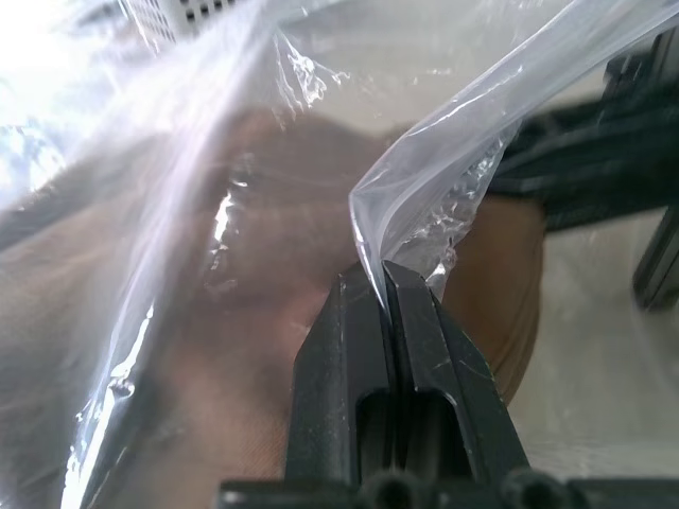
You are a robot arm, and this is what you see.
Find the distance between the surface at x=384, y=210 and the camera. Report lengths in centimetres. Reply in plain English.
It's about 9.7 cm away.

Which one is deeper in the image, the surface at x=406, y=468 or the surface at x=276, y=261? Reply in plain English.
It's the surface at x=276, y=261.

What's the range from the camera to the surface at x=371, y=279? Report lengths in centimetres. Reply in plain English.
7.8 cm or so.

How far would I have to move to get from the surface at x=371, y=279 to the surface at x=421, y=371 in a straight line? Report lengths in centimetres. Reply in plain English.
Best guess: 2.0 cm.

